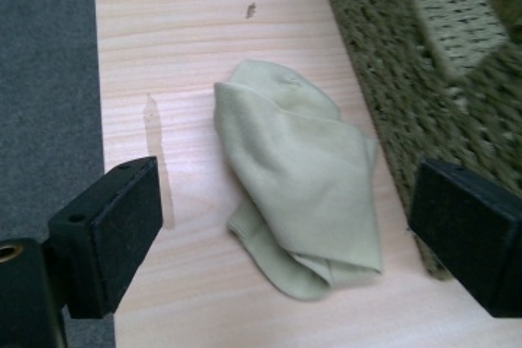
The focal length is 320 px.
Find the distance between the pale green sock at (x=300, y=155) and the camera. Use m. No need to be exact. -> 0.18
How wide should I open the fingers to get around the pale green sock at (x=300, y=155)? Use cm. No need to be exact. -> 8
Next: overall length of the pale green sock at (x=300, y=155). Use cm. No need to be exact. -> 15
